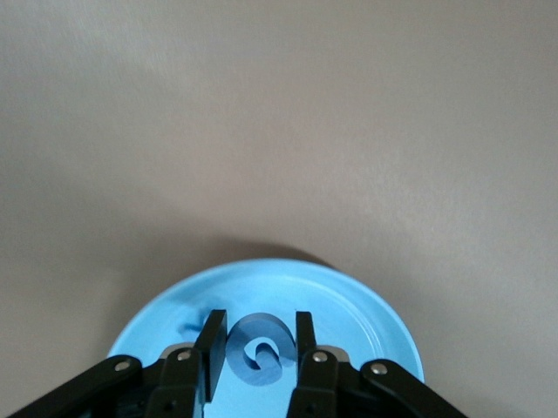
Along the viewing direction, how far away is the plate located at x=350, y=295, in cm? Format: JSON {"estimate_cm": 20.4}
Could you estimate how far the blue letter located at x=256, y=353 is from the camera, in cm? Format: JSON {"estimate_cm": 15.2}
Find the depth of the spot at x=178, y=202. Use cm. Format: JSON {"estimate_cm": 20.0}
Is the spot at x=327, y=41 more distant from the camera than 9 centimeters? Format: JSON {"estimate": true}
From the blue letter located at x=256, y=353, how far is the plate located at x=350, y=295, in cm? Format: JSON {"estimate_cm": 7.5}
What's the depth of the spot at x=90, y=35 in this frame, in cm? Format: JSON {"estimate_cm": 17.9}
